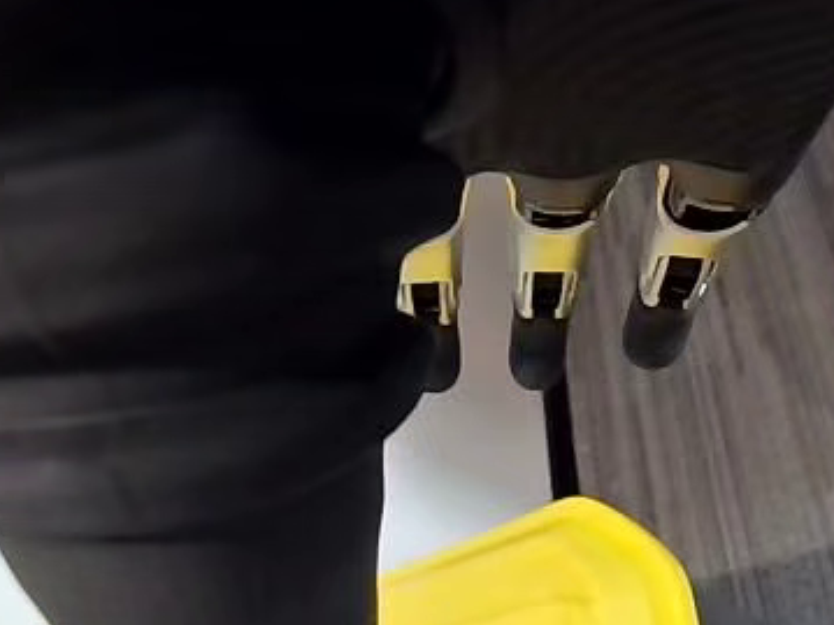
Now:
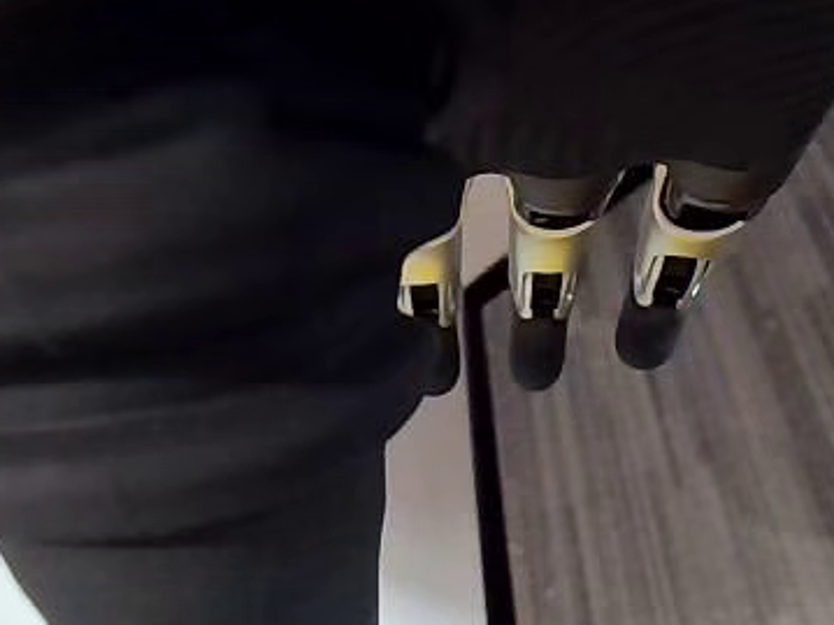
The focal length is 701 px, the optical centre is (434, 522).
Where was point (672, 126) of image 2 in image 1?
on the gripper
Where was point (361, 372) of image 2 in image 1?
on the gripper
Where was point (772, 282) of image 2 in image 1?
out of view
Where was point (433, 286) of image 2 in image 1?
on the gripper
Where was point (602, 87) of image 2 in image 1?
on the gripper
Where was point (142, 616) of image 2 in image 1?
on the gripper
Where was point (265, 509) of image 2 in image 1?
on the gripper
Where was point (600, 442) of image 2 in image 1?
hidden
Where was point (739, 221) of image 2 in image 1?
on the gripper
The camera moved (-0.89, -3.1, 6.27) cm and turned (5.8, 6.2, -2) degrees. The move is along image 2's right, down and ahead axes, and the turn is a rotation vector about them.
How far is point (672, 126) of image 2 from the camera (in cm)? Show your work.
Match in image 1: it moves with the camera, so can't triangulate
Depth ≈ 6.7 cm
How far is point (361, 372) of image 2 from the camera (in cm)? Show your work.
Match in image 1: it moves with the camera, so can't triangulate
Depth ≈ 5.4 cm
